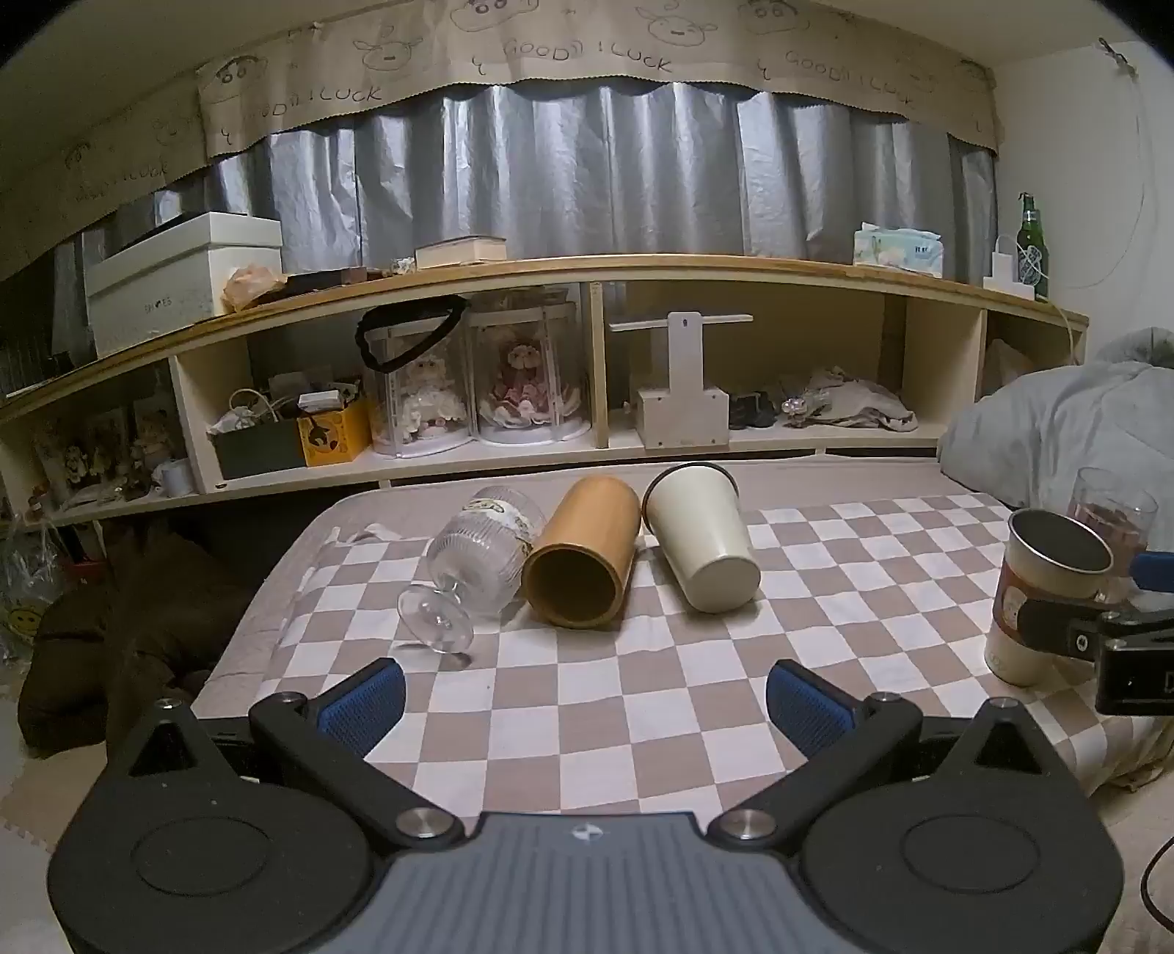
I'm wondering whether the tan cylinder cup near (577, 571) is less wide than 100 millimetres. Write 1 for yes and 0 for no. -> 1
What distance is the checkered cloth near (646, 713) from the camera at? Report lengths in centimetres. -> 31.1 centimetres
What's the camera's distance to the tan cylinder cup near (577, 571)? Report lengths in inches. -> 16.3 inches
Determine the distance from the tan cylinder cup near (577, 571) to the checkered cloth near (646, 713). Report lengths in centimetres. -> 13.7 centimetres
